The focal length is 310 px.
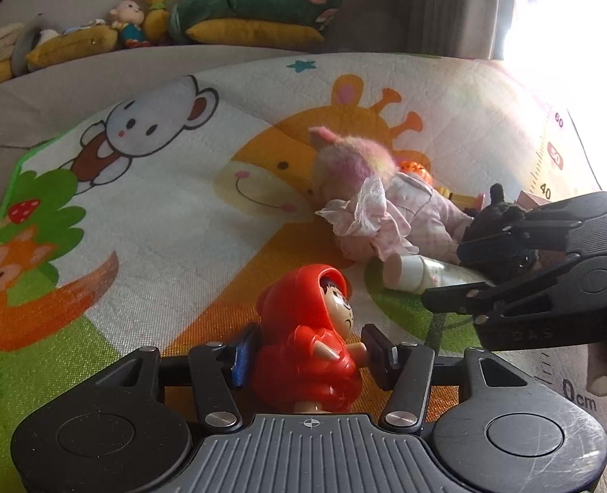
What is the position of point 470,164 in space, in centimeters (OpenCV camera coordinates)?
(23.7, -11.9, 37.9)

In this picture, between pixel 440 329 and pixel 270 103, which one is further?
pixel 270 103

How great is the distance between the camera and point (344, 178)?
0.250 metres

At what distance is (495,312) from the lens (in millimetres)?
126

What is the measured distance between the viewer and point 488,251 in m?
0.228

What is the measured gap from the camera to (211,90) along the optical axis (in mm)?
400

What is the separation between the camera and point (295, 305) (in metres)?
0.126

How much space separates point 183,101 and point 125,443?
0.465m

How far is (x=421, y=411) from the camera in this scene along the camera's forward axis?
2.34 inches

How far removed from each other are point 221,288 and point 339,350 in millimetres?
110

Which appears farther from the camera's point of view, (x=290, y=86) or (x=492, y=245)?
(x=290, y=86)

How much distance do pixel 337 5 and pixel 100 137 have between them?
828 millimetres

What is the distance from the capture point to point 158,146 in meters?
0.380

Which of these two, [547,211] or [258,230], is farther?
[258,230]

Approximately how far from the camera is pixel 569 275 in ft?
0.358

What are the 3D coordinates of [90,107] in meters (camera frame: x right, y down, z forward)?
(-0.738, -0.486, 0.783)

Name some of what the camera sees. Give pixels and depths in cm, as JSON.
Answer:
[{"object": "play mat", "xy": [166, 216], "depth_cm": 27.5}, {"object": "hooded figurine", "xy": [305, 342], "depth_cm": 10.9}]
